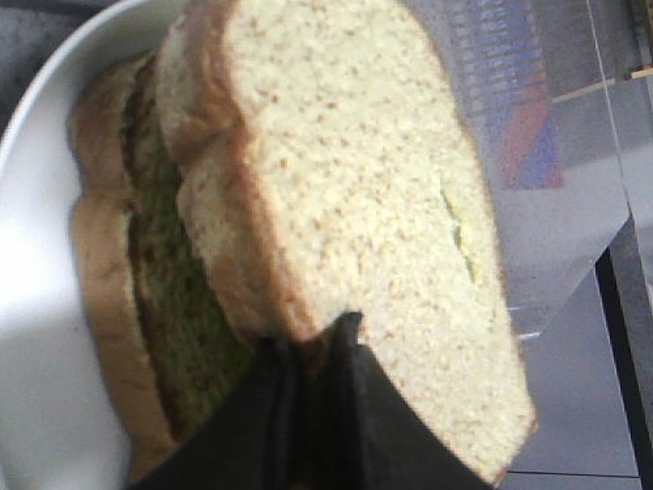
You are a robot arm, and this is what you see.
Query: Given 13 inches, is the surface at (453, 180) nearer the camera than that? Yes or no?
Result: yes
Query: Given 11 inches, is the surface at (28, 366) nearer the camera than that? Yes or no?
Result: yes
Query: Given 7 inches, is the surface at (84, 233) nearer the camera than that? Yes or no?
Result: yes
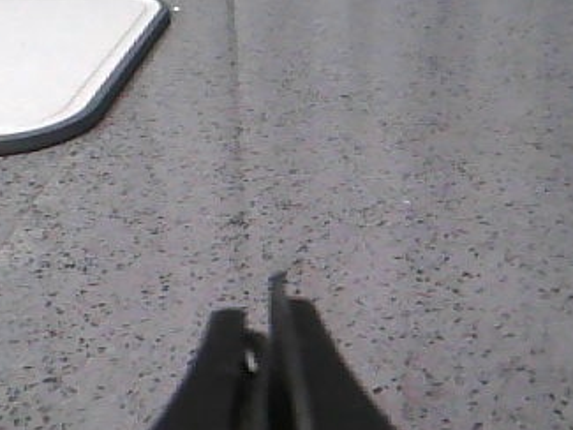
Query: Given 20 inches, is the surface at (482, 288) nearer the camera than that? Yes or no?
Result: yes
Query: Given 7 inches, is the surface at (330, 115) nearer the camera than that? Yes or no?
Result: no
Query: Given 8 inches, is the surface at (201, 115) nearer the camera than that? Yes or no?
Result: no
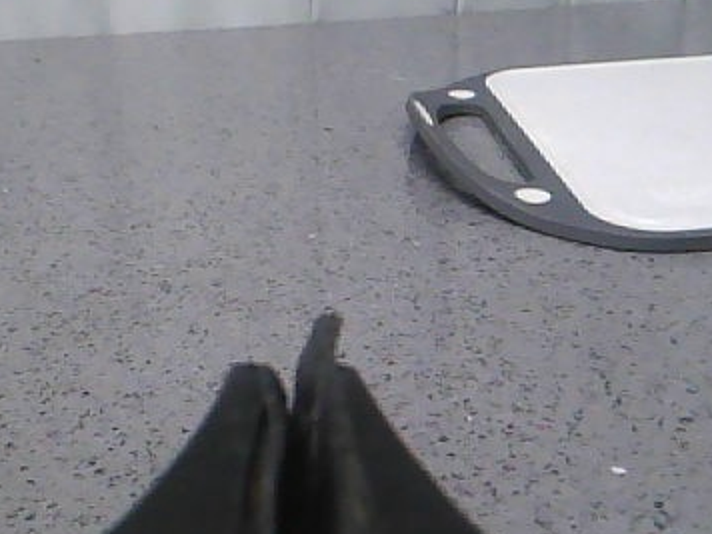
Query: Given 40 inches, is the surface at (419, 123) nearer the camera than that? Yes or no?
Result: yes
Query: Given 6 inches, is the surface at (587, 331) nearer the camera than that? Yes or no?
Result: no
Query: Given 20 inches, is the surface at (691, 511) nearer the camera than that? Yes or no?
Result: yes
